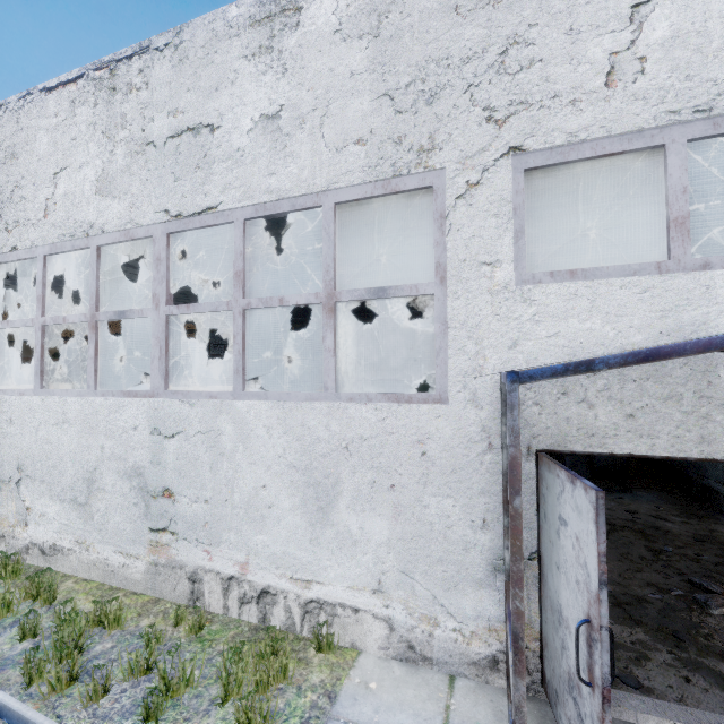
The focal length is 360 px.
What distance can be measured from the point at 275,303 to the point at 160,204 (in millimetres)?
2451

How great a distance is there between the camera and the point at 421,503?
149 inches

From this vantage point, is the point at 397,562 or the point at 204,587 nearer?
the point at 397,562

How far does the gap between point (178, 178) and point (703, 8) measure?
5.87 m

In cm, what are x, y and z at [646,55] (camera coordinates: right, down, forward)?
(256, -275, 325)

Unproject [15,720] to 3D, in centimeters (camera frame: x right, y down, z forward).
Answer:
(-298, 308, 311)

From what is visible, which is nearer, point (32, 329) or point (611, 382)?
point (611, 382)

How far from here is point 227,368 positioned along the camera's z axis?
19.9 metres

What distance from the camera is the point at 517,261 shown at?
3.59 m

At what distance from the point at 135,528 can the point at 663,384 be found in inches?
257

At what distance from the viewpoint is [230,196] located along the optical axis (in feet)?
15.6

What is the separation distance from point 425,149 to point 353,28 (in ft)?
5.99

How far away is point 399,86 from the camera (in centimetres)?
402

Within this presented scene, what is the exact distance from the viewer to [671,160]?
10.5ft

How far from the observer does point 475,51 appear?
376 cm

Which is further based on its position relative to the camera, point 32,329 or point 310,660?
point 32,329

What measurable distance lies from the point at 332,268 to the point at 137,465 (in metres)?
3.93

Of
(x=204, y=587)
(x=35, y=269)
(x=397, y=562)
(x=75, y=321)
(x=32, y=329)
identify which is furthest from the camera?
(x=32, y=329)

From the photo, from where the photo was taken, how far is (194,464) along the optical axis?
480cm

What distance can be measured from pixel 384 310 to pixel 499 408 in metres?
19.1

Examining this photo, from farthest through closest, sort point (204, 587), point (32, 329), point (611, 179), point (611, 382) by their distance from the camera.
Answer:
1. point (32, 329)
2. point (611, 179)
3. point (204, 587)
4. point (611, 382)

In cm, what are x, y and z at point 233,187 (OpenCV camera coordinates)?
(-168, -229, 474)

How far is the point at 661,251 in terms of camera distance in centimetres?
1020
